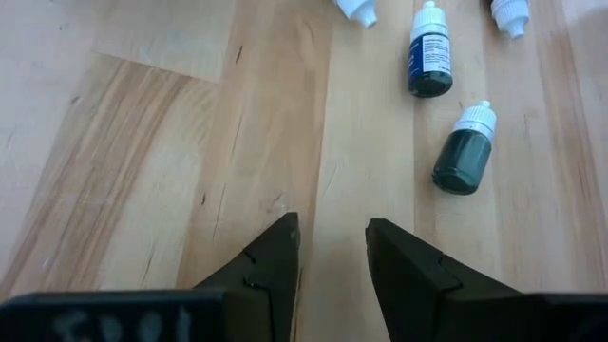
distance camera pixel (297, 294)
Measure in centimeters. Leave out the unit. 10.6
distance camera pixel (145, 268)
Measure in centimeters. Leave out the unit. 9.3
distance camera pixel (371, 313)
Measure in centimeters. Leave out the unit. 11.2
